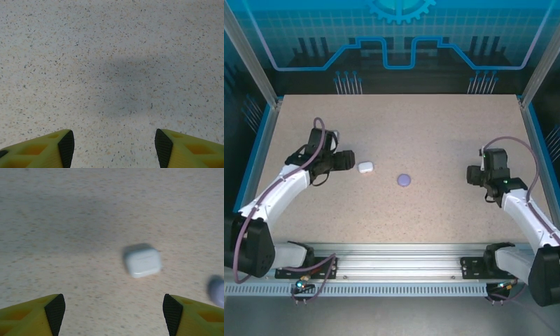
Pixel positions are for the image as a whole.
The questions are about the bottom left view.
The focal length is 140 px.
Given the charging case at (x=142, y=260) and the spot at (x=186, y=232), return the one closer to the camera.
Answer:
the charging case at (x=142, y=260)
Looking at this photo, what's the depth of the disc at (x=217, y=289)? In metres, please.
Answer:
0.238 metres
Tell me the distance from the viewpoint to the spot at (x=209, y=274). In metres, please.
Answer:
0.256 metres
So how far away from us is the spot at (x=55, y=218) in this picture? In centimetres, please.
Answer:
22.6 centimetres
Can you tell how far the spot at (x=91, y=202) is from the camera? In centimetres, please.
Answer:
24.2 centimetres
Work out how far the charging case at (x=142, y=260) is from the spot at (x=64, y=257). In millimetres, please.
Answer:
125 millimetres
